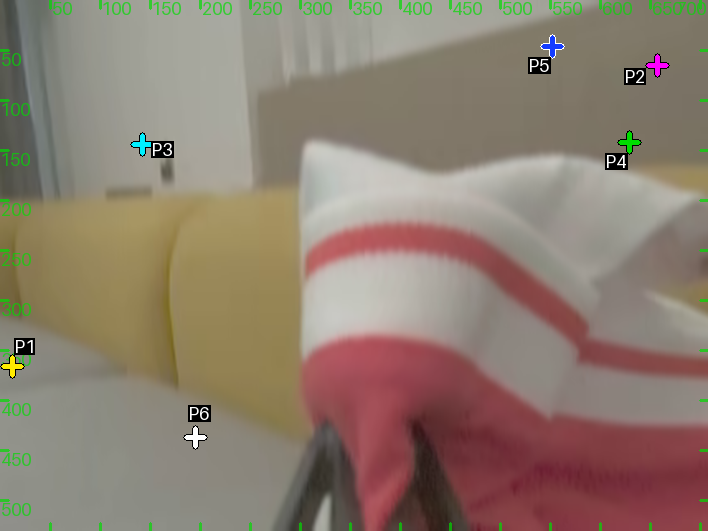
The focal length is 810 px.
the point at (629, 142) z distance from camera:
41.4 inches
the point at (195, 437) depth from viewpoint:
42.6 inches
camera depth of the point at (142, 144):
95.8 inches
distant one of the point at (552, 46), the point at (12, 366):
the point at (12, 366)
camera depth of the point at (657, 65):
39.9 inches
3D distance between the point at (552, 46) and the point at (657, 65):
7.1 inches
